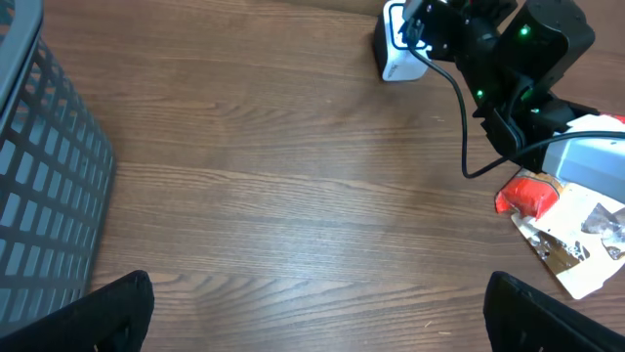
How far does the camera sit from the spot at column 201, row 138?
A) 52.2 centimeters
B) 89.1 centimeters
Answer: A
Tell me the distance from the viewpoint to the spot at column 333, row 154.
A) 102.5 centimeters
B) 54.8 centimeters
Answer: B
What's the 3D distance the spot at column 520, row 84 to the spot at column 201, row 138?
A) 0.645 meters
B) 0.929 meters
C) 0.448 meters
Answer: C
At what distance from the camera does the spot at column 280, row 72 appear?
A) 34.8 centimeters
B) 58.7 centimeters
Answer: B
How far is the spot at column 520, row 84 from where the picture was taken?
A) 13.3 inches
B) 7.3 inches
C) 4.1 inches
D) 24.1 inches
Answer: A
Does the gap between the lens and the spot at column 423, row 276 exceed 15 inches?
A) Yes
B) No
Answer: A
